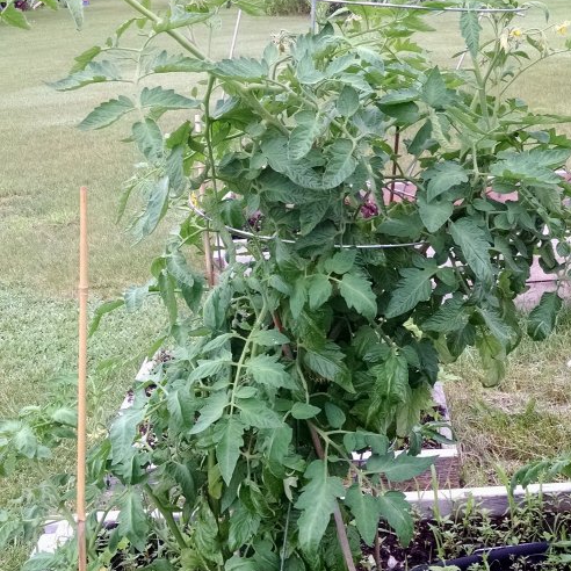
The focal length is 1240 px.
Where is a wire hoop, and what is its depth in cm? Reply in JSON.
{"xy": [293, 243], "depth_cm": 155.9}
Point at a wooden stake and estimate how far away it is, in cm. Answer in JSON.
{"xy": [345, 543], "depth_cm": 169.0}
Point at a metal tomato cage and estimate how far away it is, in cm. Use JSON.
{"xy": [346, 4], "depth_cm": 158.3}
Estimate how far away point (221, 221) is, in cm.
156.7
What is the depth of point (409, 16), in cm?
158.6
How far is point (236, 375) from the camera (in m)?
1.525
